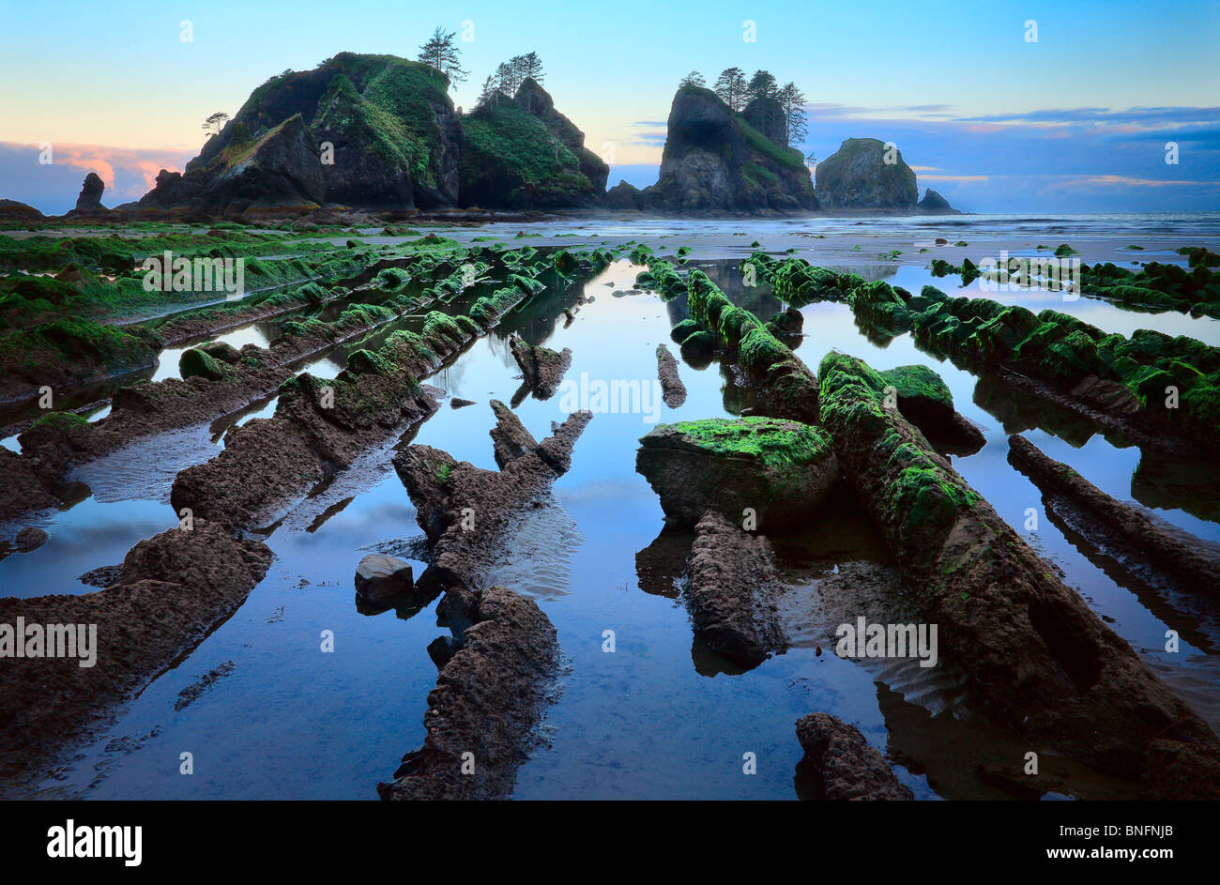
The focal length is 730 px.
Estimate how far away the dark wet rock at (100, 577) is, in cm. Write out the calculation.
Edges: (78, 579), (122, 568)
Physical size ~ 37.2 cm
Apparent size = sqrt((122 - 78)**2 + (579 - 568)**2) = 45 px
Distance from the camera = focal length * physical size / apparent size = 730 * 37.2 / 45 = 603.5 cm
